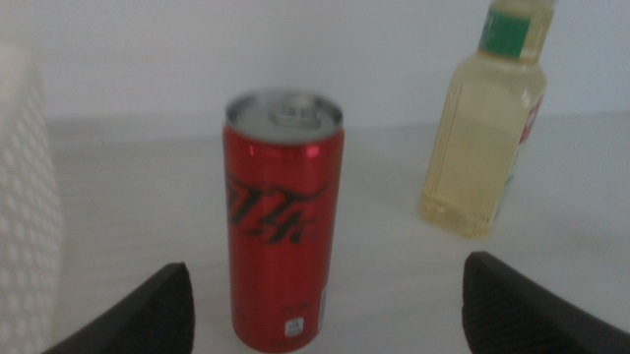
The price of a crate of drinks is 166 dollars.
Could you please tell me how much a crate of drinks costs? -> A crate of drinks costs 166 dollars.
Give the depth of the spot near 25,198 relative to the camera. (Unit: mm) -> 246
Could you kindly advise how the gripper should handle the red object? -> Grip it gently around its sides and keep it upright so that it isn't dented or tipped over.
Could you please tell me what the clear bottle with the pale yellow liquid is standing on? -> A white surface
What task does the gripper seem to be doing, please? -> Reaching to grasp an item
